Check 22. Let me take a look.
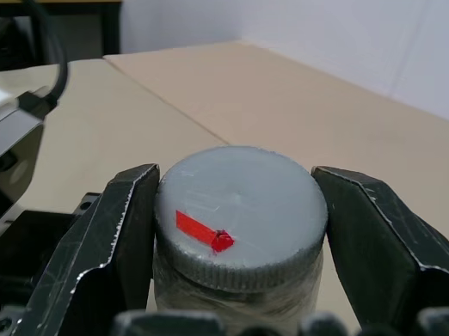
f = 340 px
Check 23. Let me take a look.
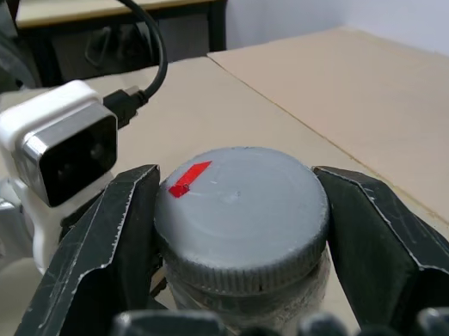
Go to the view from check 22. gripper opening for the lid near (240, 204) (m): 0.043
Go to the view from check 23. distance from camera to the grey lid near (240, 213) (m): 0.086
